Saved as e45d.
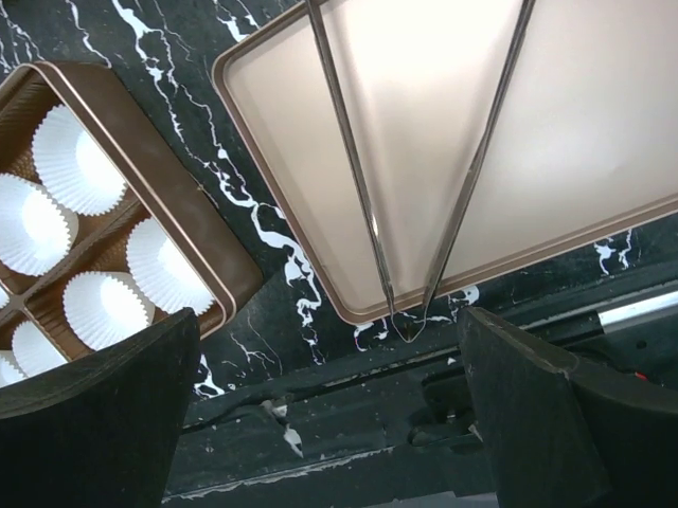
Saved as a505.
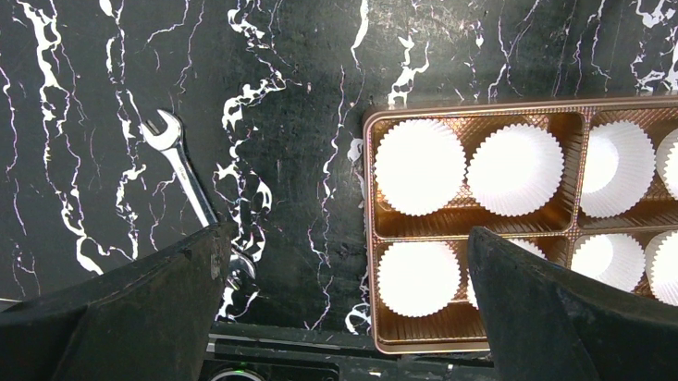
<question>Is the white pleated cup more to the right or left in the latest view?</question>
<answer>Right.</answer>
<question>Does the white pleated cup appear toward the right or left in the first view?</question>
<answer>Left.</answer>
